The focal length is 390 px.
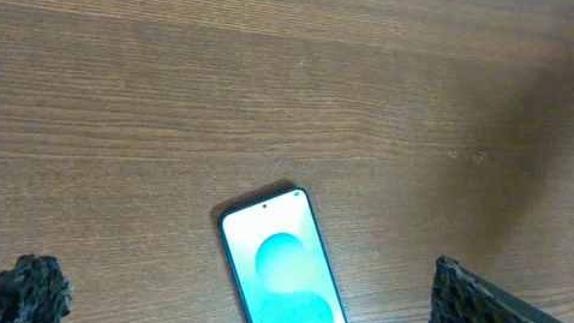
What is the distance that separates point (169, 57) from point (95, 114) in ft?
0.229

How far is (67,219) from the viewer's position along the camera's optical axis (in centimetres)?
24.9

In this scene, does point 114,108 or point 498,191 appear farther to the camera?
point 498,191

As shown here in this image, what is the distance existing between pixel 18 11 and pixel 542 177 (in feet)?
1.719

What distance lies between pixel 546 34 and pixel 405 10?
8.45 inches

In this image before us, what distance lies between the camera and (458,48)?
0.419 metres

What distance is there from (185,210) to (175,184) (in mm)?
21

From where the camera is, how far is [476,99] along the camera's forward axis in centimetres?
42.3

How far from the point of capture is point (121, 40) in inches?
10.75

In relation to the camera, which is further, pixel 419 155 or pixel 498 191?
pixel 498 191

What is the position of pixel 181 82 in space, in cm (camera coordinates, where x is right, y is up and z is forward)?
(-8.0, 6.0, 29.0)

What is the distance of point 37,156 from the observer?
0.244 metres

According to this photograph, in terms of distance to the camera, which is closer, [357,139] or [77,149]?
[77,149]

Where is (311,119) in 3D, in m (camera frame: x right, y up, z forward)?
(0.020, 0.036, 0.336)

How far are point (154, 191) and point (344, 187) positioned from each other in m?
0.159

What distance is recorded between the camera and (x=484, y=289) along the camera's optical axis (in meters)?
0.082

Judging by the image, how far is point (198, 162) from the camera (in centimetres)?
29.1

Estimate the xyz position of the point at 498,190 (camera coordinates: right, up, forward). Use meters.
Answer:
(0.219, -0.029, 0.424)

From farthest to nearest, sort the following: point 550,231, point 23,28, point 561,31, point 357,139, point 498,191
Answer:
point 561,31
point 550,231
point 498,191
point 357,139
point 23,28

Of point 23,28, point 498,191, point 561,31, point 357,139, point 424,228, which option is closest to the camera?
point 23,28

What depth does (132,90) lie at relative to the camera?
10.78 inches

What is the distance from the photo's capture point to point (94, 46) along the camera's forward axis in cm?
26.5

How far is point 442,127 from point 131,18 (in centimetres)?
30.4
